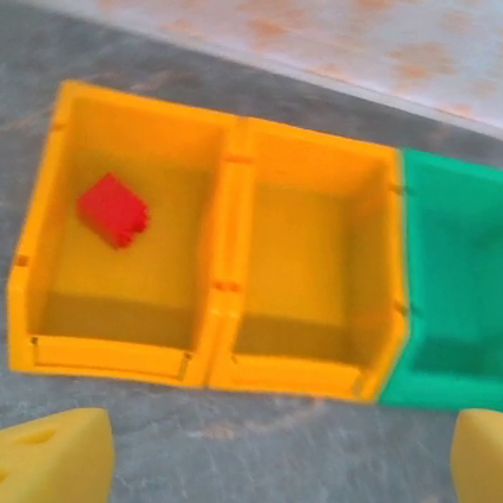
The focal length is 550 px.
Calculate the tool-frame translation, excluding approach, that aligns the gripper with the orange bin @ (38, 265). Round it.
Left 15 centimeters, then down 9 centimeters
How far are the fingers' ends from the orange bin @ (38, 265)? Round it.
Around 27 centimeters
